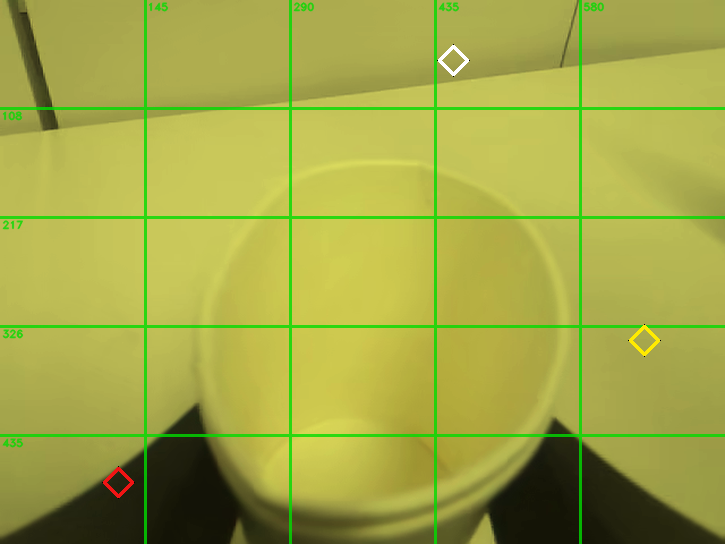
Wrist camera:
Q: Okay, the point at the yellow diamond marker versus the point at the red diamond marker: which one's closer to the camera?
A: the point at the red diamond marker
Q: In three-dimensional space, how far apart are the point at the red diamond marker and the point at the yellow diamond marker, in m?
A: 0.185 m
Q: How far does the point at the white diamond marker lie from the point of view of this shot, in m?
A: 0.426 m
